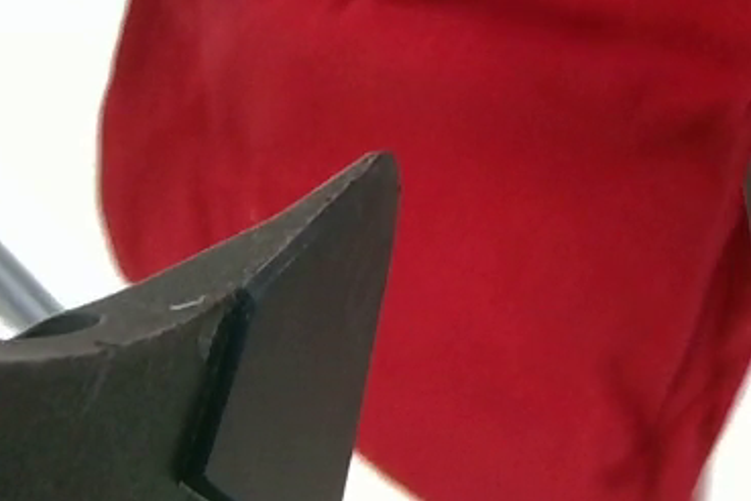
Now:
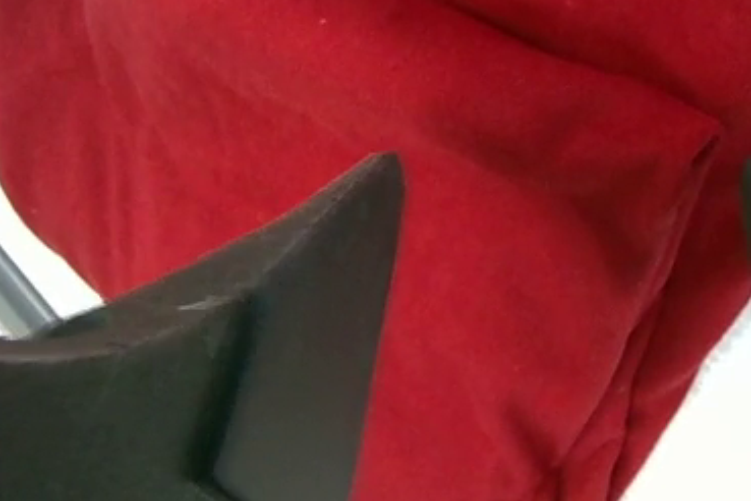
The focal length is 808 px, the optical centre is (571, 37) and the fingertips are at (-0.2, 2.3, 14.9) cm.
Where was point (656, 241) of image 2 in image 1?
[722, 187]
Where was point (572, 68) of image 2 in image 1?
[639, 51]
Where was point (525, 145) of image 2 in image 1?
[605, 127]
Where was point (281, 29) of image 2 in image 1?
[387, 51]
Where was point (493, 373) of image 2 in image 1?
[588, 343]
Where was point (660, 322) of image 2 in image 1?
[734, 267]
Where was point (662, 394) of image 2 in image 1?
[741, 340]
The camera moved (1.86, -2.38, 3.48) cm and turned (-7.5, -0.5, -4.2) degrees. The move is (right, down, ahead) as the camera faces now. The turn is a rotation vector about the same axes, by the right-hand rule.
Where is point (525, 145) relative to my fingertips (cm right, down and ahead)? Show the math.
Same point in image 1: (605, 127)
Lens distortion: small
Without the rotation = (605, 127) rotated by (7.5, 0.5, 4.2) degrees = (609, 23)
Disparity in y = 23 - 145 = -122 px
Pixels from centre = 23 - 37 = -14 px
Depth = (focal length × move down - pixels from centre × move ahead) / disparity = (808 × (-2.38) - (-14) × 3.48) / (-122) = (-1923.04 - (-48.72)) / (-122) = -1874.32 / (-122) = 15.4 cm
Right of the camera = (x - centre x) × depth / focal length = (525 - 571) × 15.4 / 808 = -0.9 cm
Down from the camera = (y - centre y) × depth / focal length = (145 - 37) × 15.4 / 808 = 2.1 cm
Offset = (right, down, depth) - fingertips = (-0.9, 2.1, 15.4) - (-0.2, 2.3, 14.9) = (-0.7, -0.2, 0.5) cm
Between the fingers? maybe
